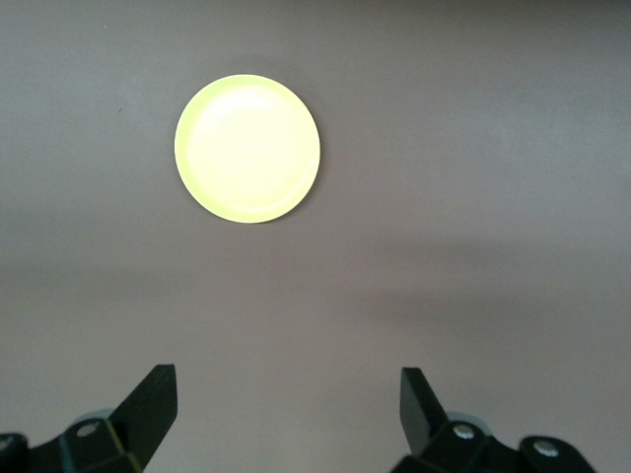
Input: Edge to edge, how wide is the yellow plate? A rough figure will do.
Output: Roughly 19 cm
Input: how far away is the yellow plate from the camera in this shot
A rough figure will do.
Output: Roughly 49 cm
